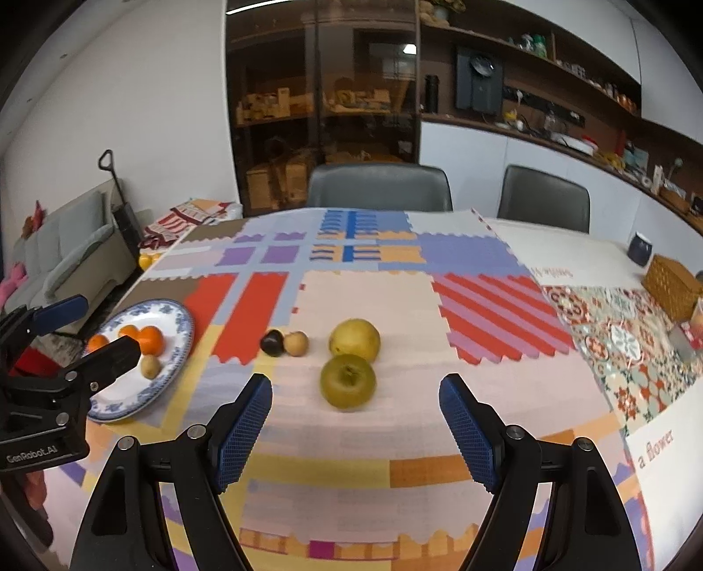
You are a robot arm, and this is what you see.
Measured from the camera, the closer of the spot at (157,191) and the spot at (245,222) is the spot at (245,222).
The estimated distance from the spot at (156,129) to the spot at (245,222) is 1466 mm.
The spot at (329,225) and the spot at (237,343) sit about 345 mm from each other.
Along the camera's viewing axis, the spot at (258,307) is 347 mm out.
